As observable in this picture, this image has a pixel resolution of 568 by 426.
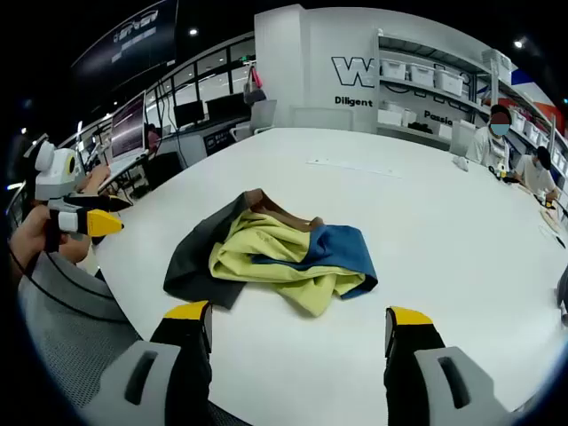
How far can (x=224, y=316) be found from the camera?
186 mm

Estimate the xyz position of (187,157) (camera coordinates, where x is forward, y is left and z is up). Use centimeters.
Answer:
(200.6, 135.3, 82.0)

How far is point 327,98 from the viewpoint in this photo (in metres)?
2.162

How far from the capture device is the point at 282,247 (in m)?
0.228

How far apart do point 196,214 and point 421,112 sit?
2.783 metres

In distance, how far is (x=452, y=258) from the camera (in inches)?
8.65

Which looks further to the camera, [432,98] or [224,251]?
[432,98]

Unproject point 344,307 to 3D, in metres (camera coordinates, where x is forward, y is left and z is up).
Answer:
(0.190, -0.057, -0.096)

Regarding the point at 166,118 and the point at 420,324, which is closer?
the point at 420,324

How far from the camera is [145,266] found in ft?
0.797

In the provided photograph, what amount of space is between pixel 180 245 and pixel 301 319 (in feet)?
0.703

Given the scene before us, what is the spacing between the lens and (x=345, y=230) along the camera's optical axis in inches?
10.78

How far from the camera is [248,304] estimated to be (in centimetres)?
20.0

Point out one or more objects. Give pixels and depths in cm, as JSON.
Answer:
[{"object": "garment", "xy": [284, 253], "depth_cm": 22.4}, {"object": "white table", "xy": [426, 213], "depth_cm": 31.8}]

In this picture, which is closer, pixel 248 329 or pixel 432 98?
pixel 248 329

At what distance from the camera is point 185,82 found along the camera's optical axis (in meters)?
2.926

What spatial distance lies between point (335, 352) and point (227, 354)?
0.109 meters

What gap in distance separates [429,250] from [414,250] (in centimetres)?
3.0
